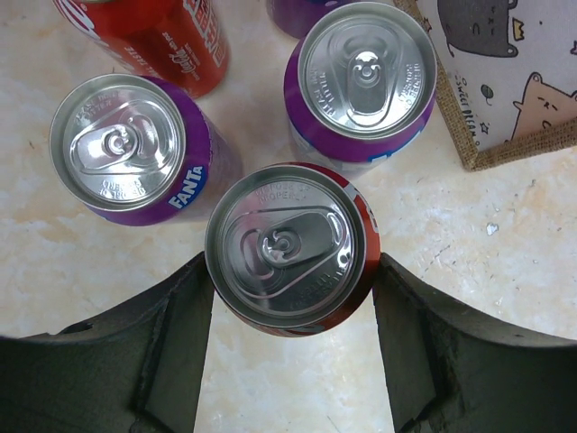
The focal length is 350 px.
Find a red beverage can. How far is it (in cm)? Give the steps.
Location: (293, 245)
Edges: (255, 173), (332, 327)
Size in pixels = √((332 − 255)² + (327 − 173)²) = 172 px
Real size ≈ 6.2 cm
Distance = focal length × real size ÷ size in pixels = 350 × 6.2 ÷ 172 = 12.6 cm
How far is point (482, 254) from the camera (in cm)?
24.8
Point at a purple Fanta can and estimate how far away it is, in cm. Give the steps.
Location: (361, 74)
Edges: (286, 101), (435, 69)
Size in pixels = √((435 − 286)² + (101 − 69)²) = 152 px
Real size ≈ 6.1 cm
Distance = focal length × real size ÷ size in pixels = 350 × 6.1 ÷ 152 = 14.0 cm
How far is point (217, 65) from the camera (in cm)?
22.4
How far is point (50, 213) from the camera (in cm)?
25.3
